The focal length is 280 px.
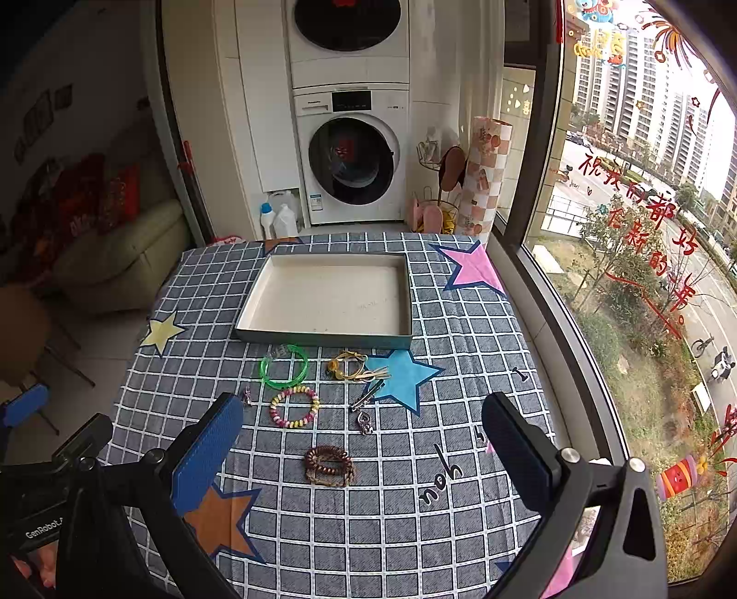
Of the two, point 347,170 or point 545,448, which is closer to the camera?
point 545,448

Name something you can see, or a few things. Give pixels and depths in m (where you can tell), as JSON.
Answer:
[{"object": "empty shallow tray", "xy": [405, 294]}, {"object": "gold bracelet", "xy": [347, 365]}, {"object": "silver clip", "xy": [366, 396], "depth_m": 0.388}, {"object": "pastel bead bracelet", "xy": [295, 406]}, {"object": "silver pendant", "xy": [364, 421], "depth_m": 0.366}, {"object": "large window", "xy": [645, 230]}]

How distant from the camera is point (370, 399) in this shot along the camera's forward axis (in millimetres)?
391

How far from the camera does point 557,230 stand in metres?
1.010

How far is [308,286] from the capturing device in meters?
0.550

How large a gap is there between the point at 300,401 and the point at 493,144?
1116mm

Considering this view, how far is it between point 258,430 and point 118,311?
1.683 metres

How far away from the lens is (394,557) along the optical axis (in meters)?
0.242

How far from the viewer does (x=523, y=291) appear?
1201 millimetres

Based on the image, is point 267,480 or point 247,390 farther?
point 247,390

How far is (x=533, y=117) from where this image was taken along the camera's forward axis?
0.812 metres

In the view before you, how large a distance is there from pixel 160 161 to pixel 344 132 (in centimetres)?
105.9

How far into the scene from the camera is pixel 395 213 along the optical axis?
1658mm

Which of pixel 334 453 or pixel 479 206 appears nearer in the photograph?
pixel 334 453

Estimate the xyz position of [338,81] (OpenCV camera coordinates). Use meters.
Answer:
(-0.111, -1.150, 1.045)

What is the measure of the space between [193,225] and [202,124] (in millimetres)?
590

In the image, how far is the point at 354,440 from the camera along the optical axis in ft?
1.154

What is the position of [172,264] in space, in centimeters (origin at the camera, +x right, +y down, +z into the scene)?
(-102.5, -27.3, 127.5)
